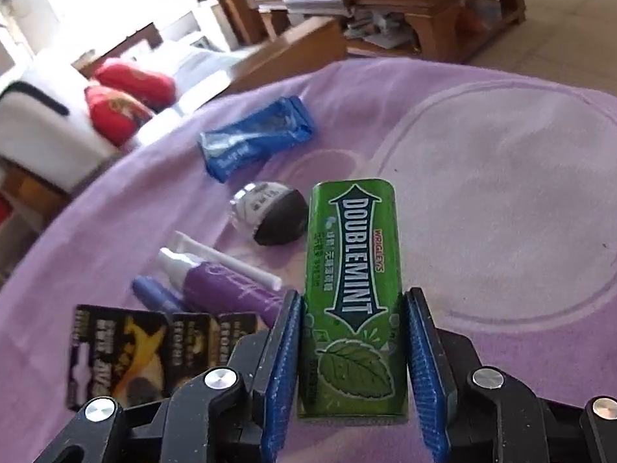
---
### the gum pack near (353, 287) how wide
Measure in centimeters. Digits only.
2.7

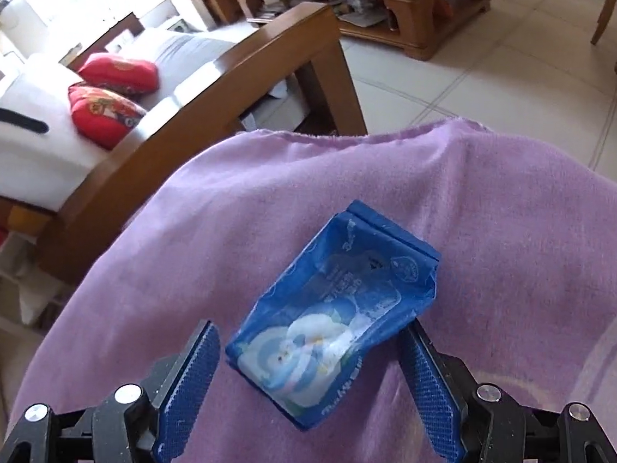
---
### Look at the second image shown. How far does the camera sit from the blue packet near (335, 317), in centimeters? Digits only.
11.5

